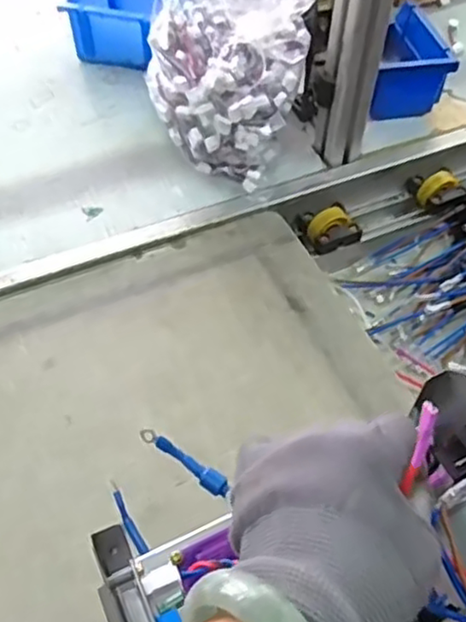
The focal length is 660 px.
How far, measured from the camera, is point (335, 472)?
265mm

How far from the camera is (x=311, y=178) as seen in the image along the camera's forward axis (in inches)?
28.00

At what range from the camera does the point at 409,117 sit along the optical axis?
762 millimetres

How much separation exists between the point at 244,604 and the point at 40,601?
283mm

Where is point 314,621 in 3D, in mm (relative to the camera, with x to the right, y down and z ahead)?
(28, 106, 221)

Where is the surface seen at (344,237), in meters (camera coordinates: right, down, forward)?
(0.119, -0.079, 0.704)

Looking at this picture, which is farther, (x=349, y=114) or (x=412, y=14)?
(x=412, y=14)

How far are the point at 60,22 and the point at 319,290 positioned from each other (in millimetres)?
523

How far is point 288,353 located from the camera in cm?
58.0

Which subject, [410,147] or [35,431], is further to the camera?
[410,147]

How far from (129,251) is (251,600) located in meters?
0.467

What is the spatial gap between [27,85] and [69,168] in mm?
150

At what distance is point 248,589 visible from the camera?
0.227m

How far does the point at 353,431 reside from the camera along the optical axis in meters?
0.279

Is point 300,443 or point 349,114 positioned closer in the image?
point 300,443

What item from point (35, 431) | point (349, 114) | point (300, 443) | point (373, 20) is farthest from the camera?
point (349, 114)

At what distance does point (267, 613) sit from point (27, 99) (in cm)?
69.8

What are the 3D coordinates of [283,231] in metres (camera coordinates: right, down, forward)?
(0.051, -0.079, 0.667)

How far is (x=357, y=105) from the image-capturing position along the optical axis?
66.8cm

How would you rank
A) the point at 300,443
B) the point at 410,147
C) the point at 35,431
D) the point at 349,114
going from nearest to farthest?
the point at 300,443 < the point at 35,431 < the point at 349,114 < the point at 410,147

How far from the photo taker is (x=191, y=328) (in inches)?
23.27

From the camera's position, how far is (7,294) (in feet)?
2.013
